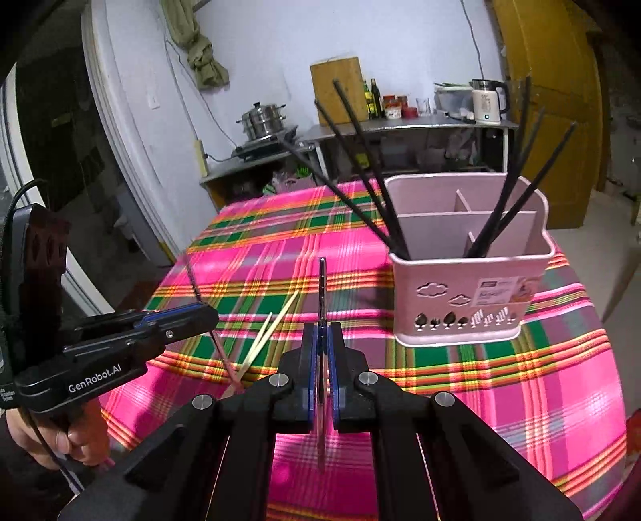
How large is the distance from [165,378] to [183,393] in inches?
1.95

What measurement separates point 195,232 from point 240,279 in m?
1.177

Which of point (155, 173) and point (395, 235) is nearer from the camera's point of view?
point (395, 235)

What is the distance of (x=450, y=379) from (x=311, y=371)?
17.8cm

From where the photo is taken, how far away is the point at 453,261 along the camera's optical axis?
0.158m

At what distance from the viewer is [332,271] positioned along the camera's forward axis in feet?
1.152

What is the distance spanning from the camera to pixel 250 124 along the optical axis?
1.208m

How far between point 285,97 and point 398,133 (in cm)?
78.3

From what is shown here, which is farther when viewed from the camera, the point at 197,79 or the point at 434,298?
the point at 197,79

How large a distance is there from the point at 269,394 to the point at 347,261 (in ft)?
0.977

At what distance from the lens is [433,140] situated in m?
1.267

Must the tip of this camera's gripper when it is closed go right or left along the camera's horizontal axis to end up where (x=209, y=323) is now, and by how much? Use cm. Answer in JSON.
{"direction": "left", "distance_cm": 7.6}

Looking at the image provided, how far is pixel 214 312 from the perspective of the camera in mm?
158

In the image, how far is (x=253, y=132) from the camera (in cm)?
124.1

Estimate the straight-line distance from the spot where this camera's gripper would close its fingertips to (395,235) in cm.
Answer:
10.5

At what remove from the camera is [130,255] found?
242.1 cm

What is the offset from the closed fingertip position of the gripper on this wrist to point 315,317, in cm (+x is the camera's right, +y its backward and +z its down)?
(-0.6, -16.7, 2.2)

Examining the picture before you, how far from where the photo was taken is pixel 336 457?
6.57 inches

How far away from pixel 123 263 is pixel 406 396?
3.343 metres

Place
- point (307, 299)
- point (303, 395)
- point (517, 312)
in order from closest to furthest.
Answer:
point (303, 395)
point (517, 312)
point (307, 299)

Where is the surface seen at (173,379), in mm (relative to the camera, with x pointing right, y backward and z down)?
(-199, -270, 150)

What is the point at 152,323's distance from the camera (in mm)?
119

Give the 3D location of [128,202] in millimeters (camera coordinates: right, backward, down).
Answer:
(-1487, -1451, -520)

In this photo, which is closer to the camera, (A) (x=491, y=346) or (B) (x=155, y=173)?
(A) (x=491, y=346)

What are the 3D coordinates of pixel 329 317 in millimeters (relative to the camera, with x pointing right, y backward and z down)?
(13, -291, 57)

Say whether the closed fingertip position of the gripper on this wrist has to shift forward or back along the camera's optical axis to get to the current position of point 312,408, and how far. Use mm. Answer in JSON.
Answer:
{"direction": "back", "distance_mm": 60}

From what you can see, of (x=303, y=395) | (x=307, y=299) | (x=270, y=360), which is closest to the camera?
(x=303, y=395)
